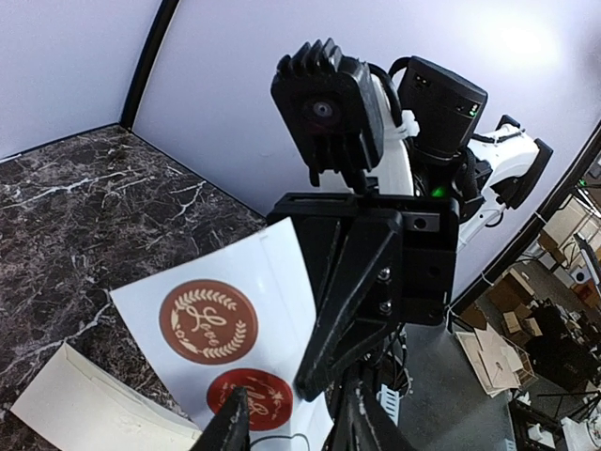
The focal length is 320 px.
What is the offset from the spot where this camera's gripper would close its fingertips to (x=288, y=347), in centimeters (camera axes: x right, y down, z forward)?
(-0.4, -1.1, 1.7)

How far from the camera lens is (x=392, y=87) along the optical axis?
0.410ft

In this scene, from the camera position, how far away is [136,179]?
594 millimetres

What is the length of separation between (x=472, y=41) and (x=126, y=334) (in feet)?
2.568

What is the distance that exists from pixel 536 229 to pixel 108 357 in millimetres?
846

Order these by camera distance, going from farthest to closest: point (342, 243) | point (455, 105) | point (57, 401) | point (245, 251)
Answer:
point (57, 401) → point (455, 105) → point (342, 243) → point (245, 251)

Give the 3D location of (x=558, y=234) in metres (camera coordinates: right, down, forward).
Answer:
(4.156, 0.119, 3.851)

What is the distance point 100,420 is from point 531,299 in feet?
12.567

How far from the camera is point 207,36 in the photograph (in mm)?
651

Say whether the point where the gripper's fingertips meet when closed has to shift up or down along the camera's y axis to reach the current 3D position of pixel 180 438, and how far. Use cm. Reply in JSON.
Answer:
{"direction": "down", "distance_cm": 17.6}

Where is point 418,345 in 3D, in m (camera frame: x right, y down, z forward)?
(0.268, 0.252, 0.620)

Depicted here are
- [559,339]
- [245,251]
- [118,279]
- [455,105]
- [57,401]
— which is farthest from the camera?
[559,339]

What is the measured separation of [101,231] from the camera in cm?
45.2

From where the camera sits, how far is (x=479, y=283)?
704 millimetres

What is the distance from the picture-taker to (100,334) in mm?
331

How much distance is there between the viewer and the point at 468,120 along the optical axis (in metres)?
0.181

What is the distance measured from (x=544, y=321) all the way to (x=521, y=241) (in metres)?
3.004

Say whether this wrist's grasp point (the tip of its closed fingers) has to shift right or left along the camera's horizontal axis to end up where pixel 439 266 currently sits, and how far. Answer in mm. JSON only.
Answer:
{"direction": "right", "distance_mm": 72}

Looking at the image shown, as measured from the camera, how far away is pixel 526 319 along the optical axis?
107.18 inches

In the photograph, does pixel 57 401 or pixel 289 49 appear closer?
pixel 57 401

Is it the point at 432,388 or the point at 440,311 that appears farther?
the point at 432,388

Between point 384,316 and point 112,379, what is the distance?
0.314 meters

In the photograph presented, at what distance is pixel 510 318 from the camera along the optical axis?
2.838 m

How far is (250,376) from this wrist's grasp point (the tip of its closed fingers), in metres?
0.020

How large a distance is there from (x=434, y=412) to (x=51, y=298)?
636 millimetres

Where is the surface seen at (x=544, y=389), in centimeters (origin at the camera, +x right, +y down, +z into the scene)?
(244.6, 157.9, 218.3)

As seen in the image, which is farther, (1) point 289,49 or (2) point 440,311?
(1) point 289,49
